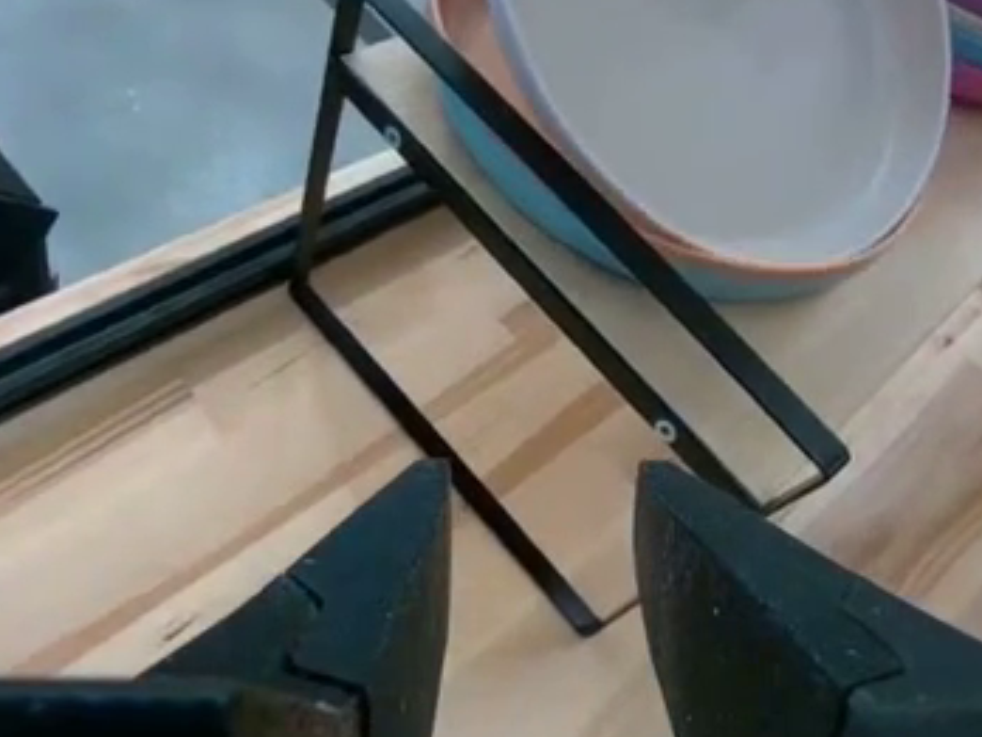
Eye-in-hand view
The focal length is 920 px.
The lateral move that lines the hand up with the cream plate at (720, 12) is 75 mm right.
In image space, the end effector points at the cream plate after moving up.
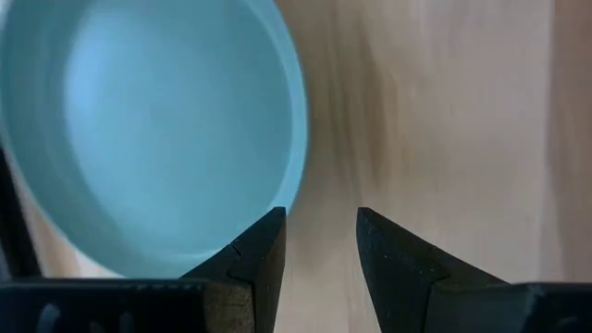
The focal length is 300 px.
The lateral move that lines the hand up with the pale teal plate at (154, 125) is 92 mm left.
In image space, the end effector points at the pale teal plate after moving up.
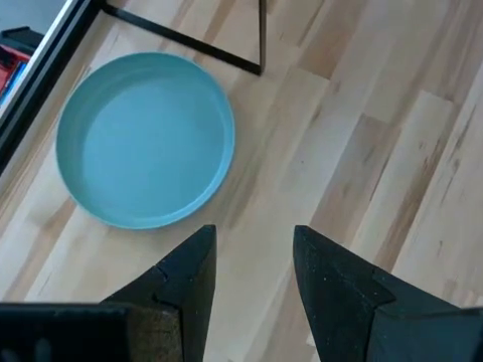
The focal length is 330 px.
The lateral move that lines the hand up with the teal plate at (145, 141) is 101 mm left.
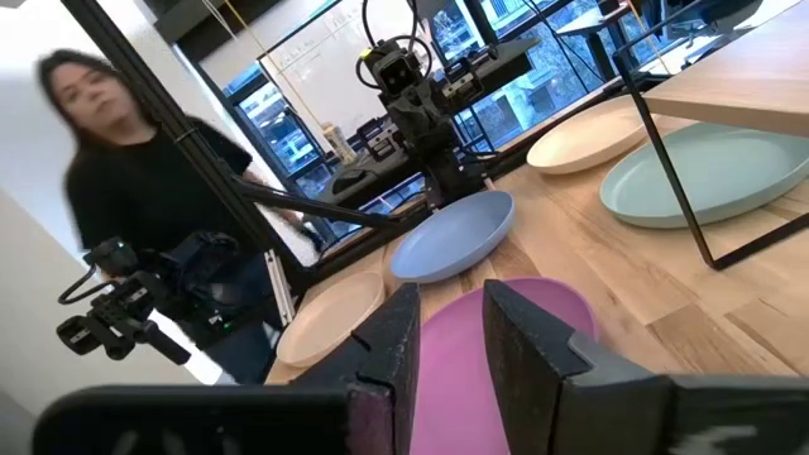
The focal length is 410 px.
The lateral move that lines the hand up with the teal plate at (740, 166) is 304 mm right.
